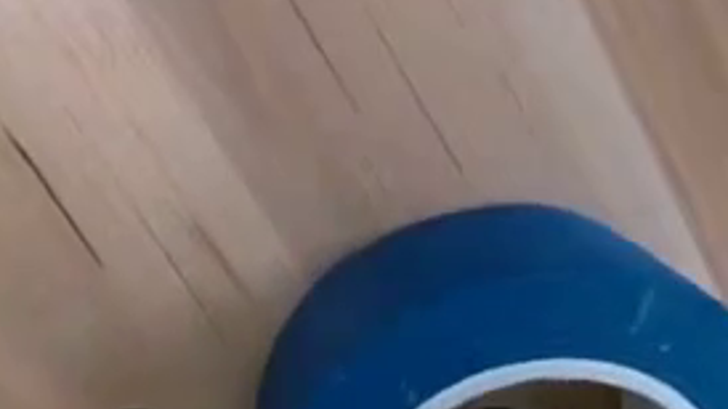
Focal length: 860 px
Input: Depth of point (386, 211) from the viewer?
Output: 11.0 centimetres
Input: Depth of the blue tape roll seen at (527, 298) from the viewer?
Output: 8.4 centimetres
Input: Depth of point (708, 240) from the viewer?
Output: 11.9 centimetres
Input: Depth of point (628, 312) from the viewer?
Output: 8.6 centimetres
